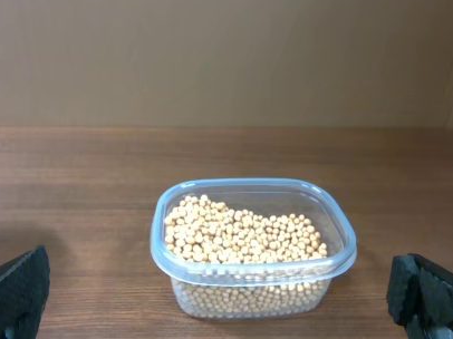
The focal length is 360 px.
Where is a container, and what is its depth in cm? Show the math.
Pixel: (222, 290)
Opposite edges: (151, 248), (356, 248)
Span in pixels = 356 - 151 = 205 px
Actual span: about 15.5 cm
Depth = focal length * actual span / span in pixels = 360 * 15.5 / 205 = 27.2 cm
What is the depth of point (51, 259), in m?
0.344
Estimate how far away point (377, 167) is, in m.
0.538
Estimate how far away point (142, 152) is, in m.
0.544
